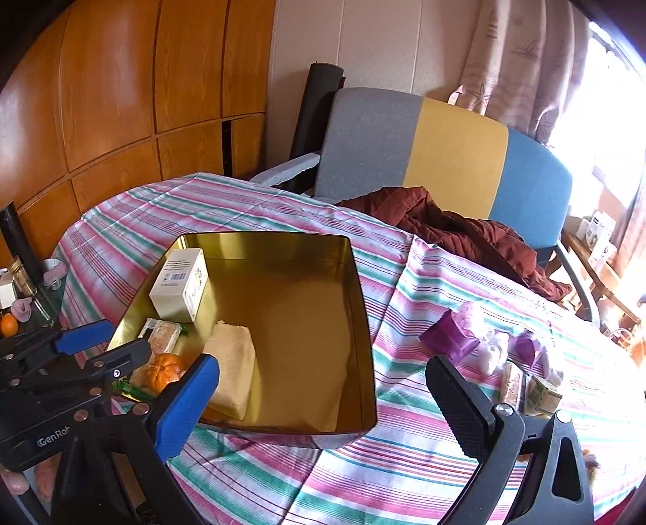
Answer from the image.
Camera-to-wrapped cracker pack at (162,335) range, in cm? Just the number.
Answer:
25
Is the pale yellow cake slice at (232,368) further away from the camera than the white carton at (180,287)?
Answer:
no
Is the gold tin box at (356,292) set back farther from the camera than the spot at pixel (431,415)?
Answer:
yes
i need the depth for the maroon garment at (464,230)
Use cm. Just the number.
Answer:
55
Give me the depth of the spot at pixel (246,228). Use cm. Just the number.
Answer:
47
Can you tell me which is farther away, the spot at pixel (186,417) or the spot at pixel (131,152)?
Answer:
spot at pixel (131,152)
